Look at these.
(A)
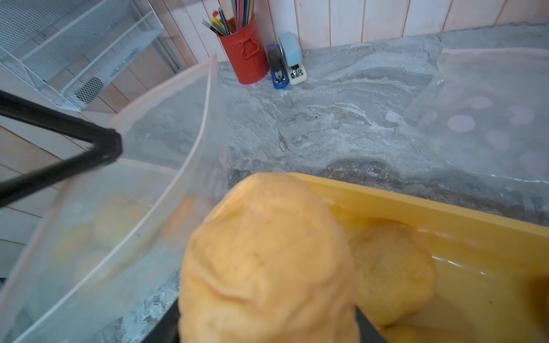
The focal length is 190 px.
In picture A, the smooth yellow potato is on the right.
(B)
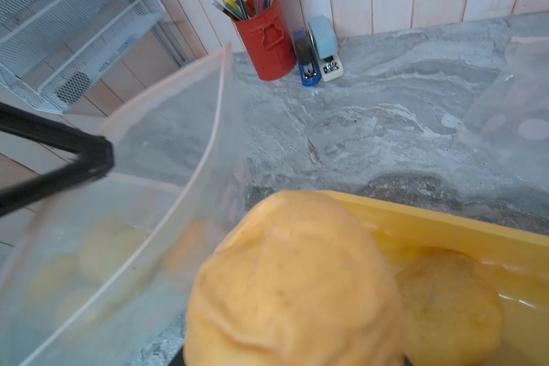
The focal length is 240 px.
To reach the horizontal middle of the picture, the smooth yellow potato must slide left.
